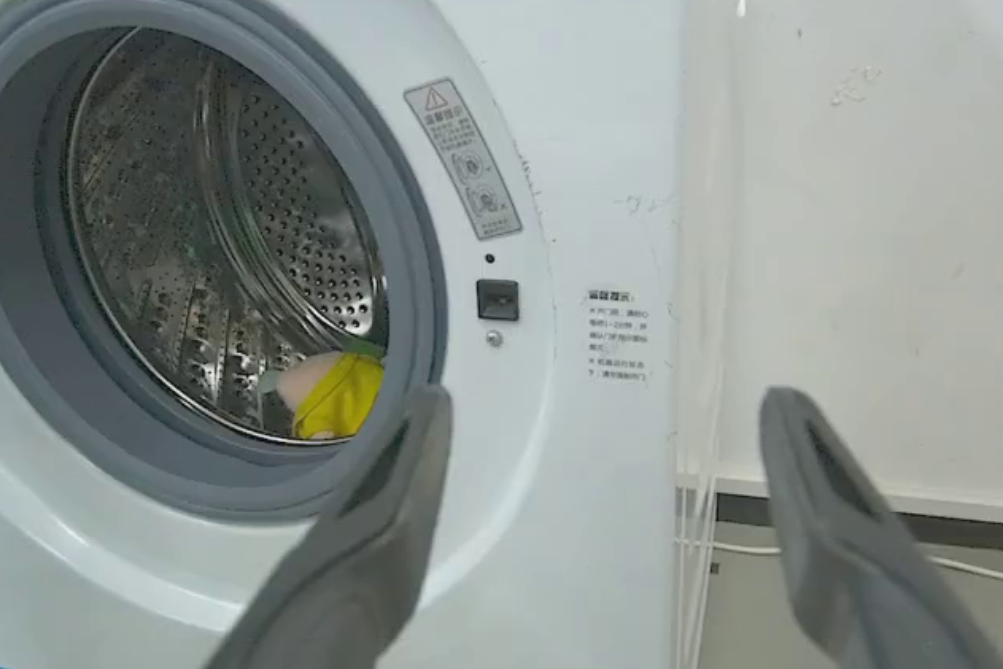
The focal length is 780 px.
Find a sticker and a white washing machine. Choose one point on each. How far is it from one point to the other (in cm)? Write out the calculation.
Sticker: at (436, 99), depth ≈ 38.0 cm
White washing machine: at (202, 239), depth ≈ 69.3 cm
Difference in the image plane ≈ 26.7 cm
Depth difference = 69.3 - 38.0 = 31.3 cm
Distance = sqrt(difference in the image plane^2 + depth difference^2) = sqrt(26.7^2 + 31.3^2) = 41.1 cm
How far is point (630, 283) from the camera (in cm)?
37.1
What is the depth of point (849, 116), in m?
0.806
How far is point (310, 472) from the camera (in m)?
0.494
